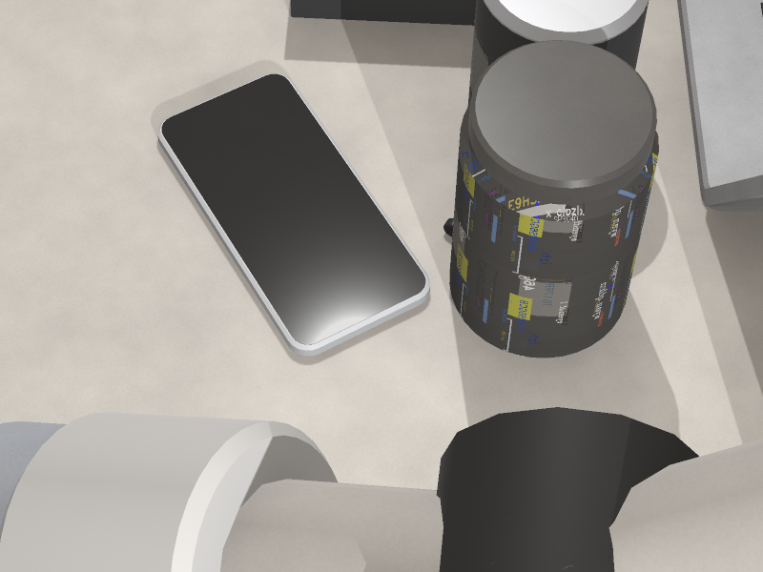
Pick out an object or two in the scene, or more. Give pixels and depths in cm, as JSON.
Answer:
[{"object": "phone", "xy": [293, 214], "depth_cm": 86.0}]

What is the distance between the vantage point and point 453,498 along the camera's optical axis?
37.6 centimetres

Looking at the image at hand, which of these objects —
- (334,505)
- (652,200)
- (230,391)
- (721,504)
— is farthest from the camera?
(652,200)

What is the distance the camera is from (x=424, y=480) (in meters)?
0.797

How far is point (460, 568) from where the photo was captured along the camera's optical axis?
0.364 metres

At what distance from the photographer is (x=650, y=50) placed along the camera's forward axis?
925mm

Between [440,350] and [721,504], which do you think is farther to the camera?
[440,350]

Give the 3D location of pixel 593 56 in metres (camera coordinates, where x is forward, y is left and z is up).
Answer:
(0.753, -0.085, 0.092)

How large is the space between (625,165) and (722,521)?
0.390 m

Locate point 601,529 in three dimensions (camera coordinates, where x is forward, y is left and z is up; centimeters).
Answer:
(35.7, -4.2, -4.6)

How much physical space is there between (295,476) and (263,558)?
32 mm

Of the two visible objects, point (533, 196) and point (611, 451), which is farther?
point (533, 196)

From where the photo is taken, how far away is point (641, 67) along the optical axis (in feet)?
3.015

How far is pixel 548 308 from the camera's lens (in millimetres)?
788

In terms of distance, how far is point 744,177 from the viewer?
869mm

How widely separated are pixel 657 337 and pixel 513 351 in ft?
0.218

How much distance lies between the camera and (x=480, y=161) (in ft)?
2.429

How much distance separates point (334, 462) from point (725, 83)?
0.886ft
